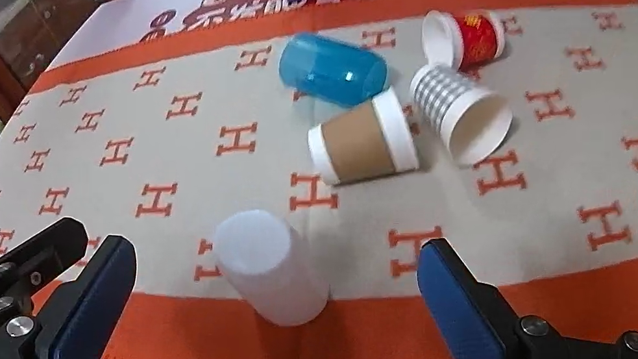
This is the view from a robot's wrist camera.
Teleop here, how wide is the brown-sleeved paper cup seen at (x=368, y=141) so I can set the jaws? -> Around 6.3 cm
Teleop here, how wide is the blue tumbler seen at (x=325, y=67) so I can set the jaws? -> Around 6.6 cm
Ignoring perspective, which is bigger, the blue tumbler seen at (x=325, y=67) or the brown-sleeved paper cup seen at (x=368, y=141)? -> The blue tumbler
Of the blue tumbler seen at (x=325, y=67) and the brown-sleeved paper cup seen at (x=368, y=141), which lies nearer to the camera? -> The brown-sleeved paper cup
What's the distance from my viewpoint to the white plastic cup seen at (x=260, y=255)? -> Around 24.6 cm
